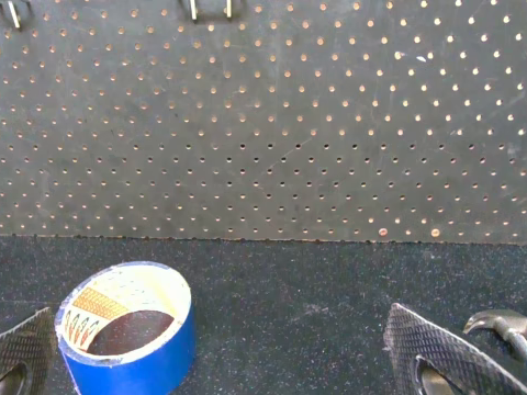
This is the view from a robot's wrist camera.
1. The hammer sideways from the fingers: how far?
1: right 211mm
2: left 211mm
1: right 211mm
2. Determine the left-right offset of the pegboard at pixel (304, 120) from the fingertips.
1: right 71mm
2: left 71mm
1: right 71mm
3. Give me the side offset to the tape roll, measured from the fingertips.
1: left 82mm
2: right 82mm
1: left 82mm
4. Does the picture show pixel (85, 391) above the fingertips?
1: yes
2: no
2: no
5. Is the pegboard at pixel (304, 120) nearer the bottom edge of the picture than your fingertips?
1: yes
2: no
2: no
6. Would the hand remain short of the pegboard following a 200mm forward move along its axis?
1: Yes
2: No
1: Yes
